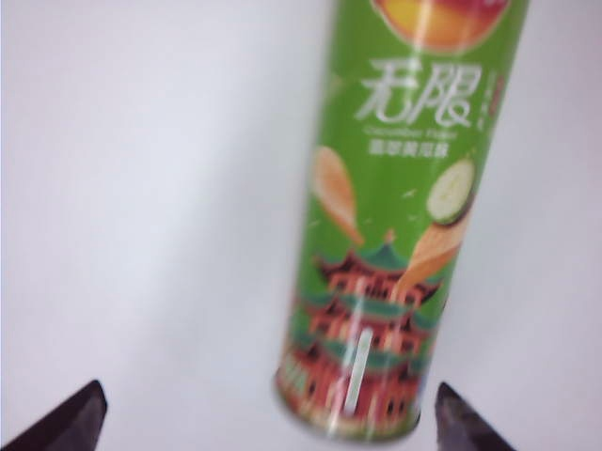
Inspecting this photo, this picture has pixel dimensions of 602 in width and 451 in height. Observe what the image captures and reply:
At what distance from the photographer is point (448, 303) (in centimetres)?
21.6

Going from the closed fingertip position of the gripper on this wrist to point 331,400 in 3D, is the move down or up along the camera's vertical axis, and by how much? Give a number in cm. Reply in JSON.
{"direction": "down", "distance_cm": 2.8}

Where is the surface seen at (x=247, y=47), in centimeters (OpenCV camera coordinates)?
(-2.9, -8.4, 20.1)

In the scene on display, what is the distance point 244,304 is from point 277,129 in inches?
3.79

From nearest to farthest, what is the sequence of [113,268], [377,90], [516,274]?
[377,90]
[516,274]
[113,268]

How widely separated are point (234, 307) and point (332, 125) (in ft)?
0.42

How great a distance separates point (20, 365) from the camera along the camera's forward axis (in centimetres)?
26.7

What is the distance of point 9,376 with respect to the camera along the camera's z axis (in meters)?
0.27

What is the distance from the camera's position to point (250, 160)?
8.43 inches

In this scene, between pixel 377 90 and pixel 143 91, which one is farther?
pixel 143 91

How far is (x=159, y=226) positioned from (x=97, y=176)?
0.04 meters

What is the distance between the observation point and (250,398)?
0.25 m

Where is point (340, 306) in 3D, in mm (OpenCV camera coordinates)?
(11, 29, 155)

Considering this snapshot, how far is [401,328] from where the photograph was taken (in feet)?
0.51

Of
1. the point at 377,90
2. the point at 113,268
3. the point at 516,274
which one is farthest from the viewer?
the point at 113,268

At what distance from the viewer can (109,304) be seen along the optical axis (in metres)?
0.25

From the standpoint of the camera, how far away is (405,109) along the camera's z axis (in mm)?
134

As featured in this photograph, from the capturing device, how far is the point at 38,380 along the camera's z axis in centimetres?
26.7

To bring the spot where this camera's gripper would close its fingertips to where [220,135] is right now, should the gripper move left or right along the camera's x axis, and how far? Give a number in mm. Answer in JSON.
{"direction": "left", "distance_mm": 35}

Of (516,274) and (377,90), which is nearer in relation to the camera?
(377,90)

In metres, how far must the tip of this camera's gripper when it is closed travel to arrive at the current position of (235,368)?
0.16

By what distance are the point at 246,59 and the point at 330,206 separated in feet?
0.32

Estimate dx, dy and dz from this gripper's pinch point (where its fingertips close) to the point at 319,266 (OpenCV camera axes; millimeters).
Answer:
(13, -23, 61)

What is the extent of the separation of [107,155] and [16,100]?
0.06m

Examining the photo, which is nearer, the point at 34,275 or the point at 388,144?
the point at 388,144

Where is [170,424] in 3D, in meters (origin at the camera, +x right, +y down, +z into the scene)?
(-0.083, 0.119, 0.259)

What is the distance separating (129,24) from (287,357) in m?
0.17
